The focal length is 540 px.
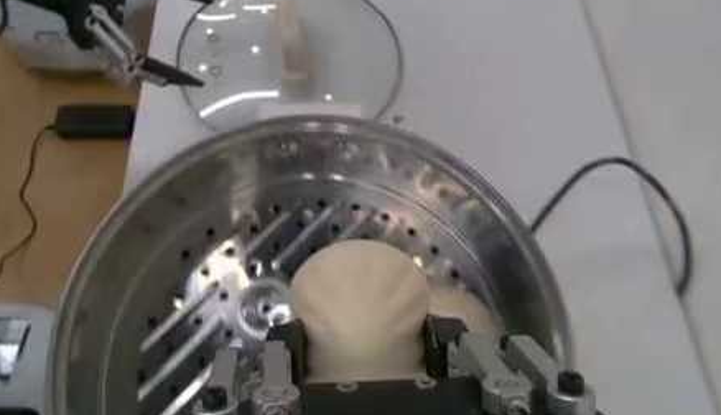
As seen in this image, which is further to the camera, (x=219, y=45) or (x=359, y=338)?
(x=219, y=45)

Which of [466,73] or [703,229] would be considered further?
[466,73]

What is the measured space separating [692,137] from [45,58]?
64.37 inches

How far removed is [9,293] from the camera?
1.240 meters

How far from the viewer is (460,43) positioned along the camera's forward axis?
2.387ft

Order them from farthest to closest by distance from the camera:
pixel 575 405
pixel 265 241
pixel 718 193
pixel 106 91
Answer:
pixel 106 91 → pixel 718 193 → pixel 265 241 → pixel 575 405

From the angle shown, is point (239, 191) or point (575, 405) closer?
point (575, 405)

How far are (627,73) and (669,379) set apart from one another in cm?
36.8

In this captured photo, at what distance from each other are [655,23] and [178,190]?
0.575m

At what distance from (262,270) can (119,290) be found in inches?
3.98

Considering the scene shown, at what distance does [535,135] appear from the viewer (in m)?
0.671

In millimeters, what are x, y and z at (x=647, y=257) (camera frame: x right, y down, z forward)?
(318, 56, 612)

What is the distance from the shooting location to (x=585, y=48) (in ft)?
2.453

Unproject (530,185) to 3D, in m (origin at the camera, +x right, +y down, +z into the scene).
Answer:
(0.197, -0.026, 0.638)

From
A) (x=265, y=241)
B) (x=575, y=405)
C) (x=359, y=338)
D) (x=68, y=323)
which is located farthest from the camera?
(x=265, y=241)

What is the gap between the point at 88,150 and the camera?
57.29 inches

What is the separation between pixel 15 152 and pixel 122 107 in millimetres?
307

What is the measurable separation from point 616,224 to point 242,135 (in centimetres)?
45.3

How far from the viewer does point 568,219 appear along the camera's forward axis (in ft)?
2.043

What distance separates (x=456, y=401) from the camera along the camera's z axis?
0.509 ft

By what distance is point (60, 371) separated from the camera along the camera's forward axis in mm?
291

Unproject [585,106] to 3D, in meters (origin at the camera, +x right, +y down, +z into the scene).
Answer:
(0.286, -0.129, 0.702)

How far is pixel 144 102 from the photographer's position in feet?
2.121
